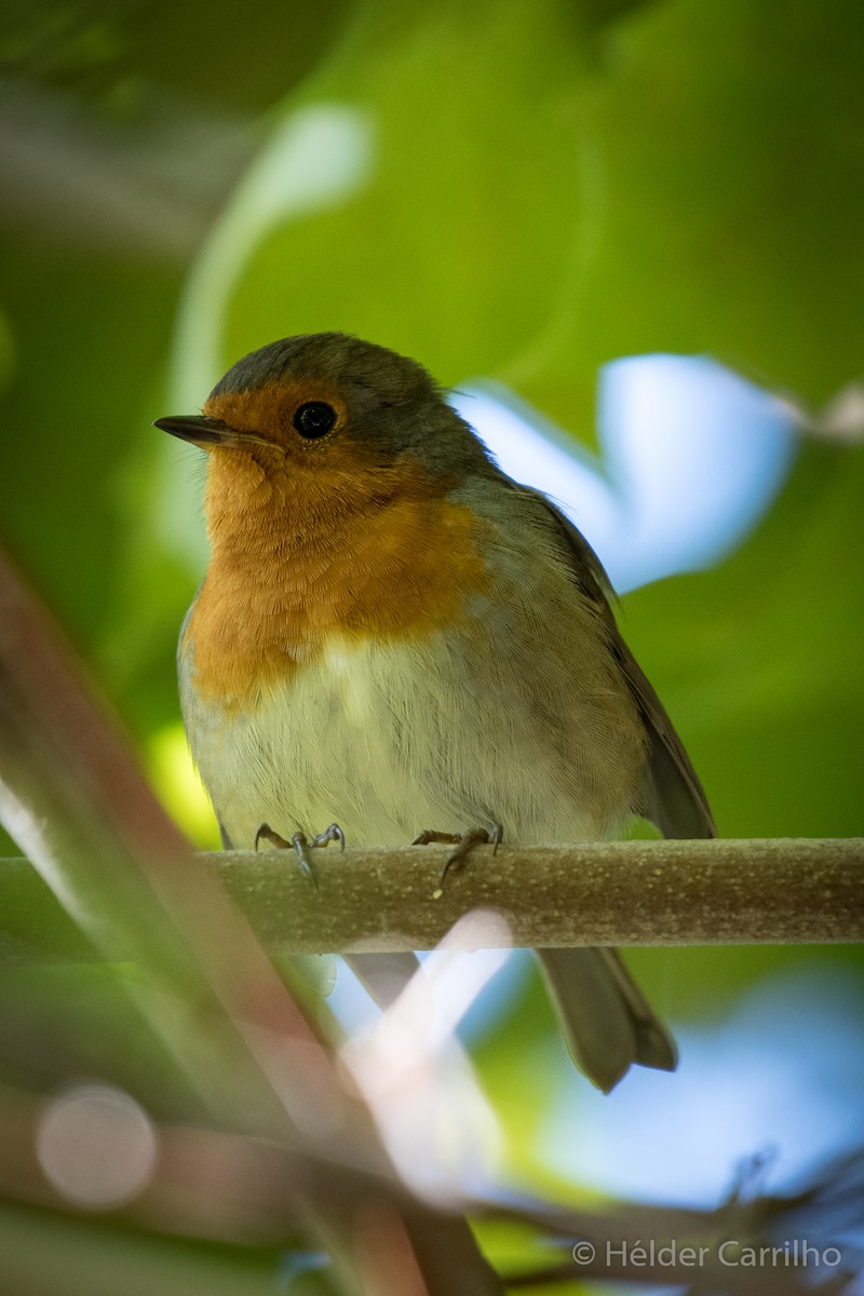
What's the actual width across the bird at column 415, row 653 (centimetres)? 6.5
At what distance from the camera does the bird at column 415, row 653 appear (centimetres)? 28.3
